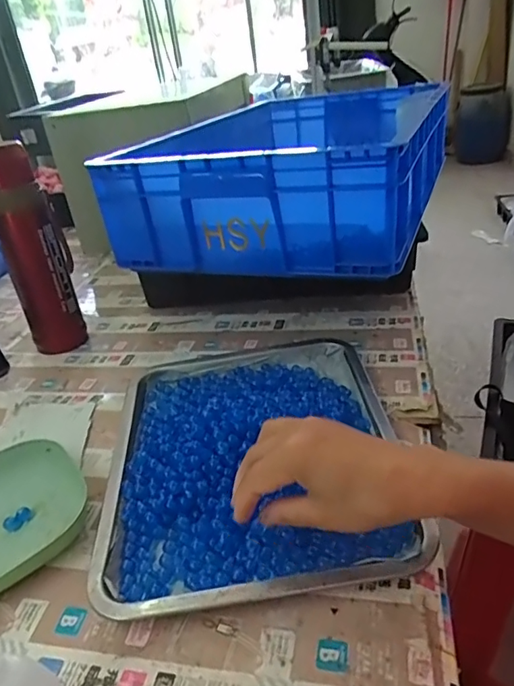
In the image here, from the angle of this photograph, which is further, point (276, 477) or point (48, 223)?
point (48, 223)

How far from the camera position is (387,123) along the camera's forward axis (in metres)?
1.05

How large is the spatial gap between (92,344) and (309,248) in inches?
13.78

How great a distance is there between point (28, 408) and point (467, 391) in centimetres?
131.2

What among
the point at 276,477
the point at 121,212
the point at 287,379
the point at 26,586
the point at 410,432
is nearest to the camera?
the point at 276,477

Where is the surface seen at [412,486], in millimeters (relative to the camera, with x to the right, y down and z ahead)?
(94, 87, 313)

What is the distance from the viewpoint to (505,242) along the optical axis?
2.37 m

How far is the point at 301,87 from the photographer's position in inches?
83.15

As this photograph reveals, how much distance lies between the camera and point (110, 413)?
0.57 m

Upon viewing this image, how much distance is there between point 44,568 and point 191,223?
0.41m

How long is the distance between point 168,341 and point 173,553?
357 millimetres

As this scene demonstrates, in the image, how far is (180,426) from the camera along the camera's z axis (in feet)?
1.61

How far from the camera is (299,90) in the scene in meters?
2.13

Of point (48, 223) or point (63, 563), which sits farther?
point (48, 223)

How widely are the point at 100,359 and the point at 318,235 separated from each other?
1.085 ft

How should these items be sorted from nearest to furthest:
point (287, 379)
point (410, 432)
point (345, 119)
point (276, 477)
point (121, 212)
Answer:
point (276, 477), point (410, 432), point (287, 379), point (121, 212), point (345, 119)

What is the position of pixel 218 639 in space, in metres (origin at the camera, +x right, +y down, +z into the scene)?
(-0.026, 0.203, 0.354)

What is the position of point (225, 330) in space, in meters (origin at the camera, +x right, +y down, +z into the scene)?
(-0.044, -0.018, 0.727)

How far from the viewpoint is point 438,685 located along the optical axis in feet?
1.03

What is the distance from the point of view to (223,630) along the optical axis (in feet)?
1.18

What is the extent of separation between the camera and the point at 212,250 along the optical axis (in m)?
0.65

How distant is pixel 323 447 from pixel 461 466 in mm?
89

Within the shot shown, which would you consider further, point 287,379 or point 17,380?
point 17,380
